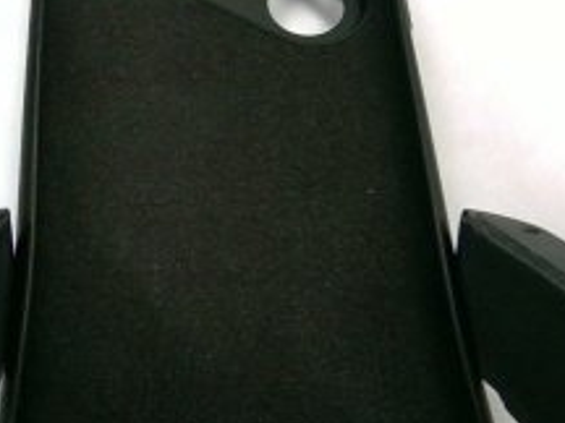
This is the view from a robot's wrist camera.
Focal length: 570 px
Prompt: Could you tell me how far apart the spot at pixel (210, 345) and the spot at pixel (43, 61) really are?
(A) 0.043 meters
(B) 0.031 meters
(C) 0.061 meters
(D) 0.022 meters
Response: (C) 0.061 meters

Prompt: Give the depth of the spot at pixel (210, 345) relative to the camera.
(A) 0.284 meters
(B) 0.160 meters
(C) 0.090 meters
Response: (C) 0.090 meters

Prompt: Give the depth of the spot at pixel (296, 178) relative to the camera.
(A) 0.049 meters
(B) 0.102 meters
(C) 0.071 meters
Response: (B) 0.102 meters

Prompt: Distance from the spot at pixel (19, 319) to the spot at pixel (299, 160)?
(A) 0.021 meters
(B) 0.034 meters
(C) 0.087 meters
(D) 0.055 meters
Response: (D) 0.055 meters

Prompt: Can you measure the spot at pixel (231, 421) to the spot at pixel (234, 121)?
(A) 0.015 meters
(B) 0.051 meters
(C) 0.027 meters
(D) 0.096 meters
Response: (B) 0.051 meters

Prompt: Find the distance between the spot at pixel (231, 421) and the camera.
(A) 0.087 meters
(B) 0.047 meters
Response: (A) 0.087 meters

Prompt: Tell me the distance between the camera and the spot at pixel (43, 61).
(A) 0.182 meters
(B) 0.102 meters
Response: (B) 0.102 meters

